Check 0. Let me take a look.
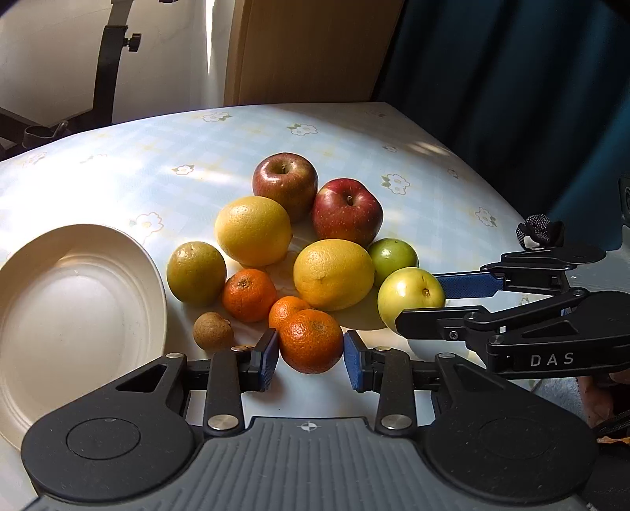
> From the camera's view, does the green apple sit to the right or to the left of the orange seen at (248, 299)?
right
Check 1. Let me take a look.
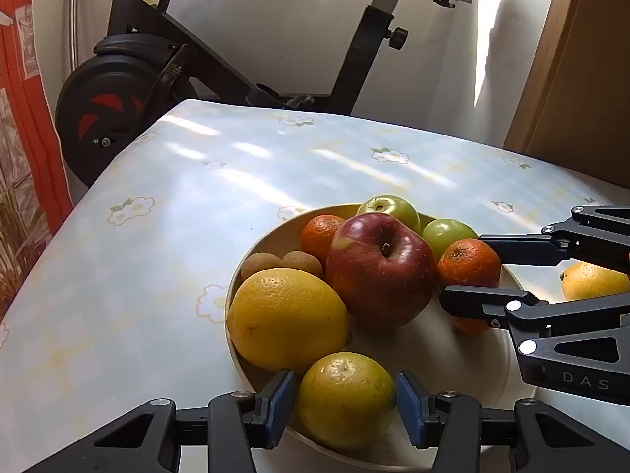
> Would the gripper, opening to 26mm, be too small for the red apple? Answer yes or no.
yes
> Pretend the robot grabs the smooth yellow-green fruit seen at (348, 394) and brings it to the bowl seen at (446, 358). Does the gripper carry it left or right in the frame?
right
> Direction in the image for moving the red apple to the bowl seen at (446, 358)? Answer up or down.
down
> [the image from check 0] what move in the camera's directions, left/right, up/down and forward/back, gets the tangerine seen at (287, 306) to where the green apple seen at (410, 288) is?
right: 77mm, then up: 13mm, then back: 21mm
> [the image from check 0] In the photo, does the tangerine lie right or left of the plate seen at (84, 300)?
right
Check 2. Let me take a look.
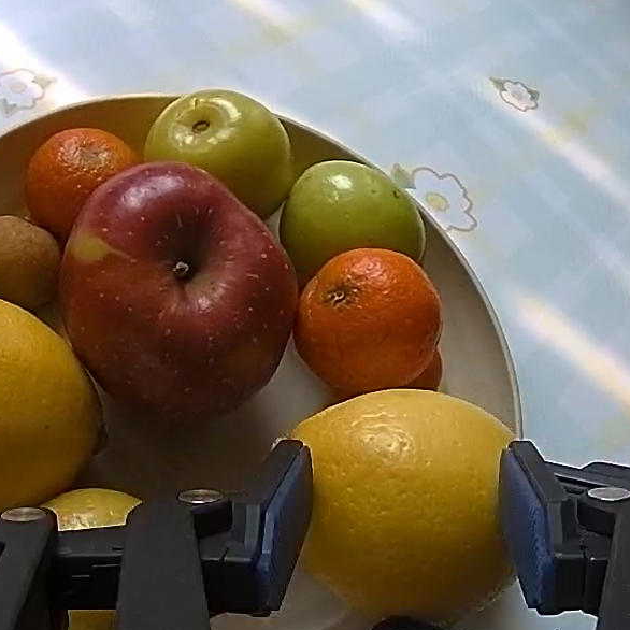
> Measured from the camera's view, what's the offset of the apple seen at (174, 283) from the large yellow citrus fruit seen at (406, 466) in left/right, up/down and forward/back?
left: 54mm, then up: 34mm, then forward: 35mm
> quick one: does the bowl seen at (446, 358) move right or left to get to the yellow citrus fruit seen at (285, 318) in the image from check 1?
left
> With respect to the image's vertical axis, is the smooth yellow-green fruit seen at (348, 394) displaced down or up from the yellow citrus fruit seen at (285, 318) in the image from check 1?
down
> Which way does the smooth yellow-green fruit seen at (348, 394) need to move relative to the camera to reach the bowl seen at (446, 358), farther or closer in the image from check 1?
farther
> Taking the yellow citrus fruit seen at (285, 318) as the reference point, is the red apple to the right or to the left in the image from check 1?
right
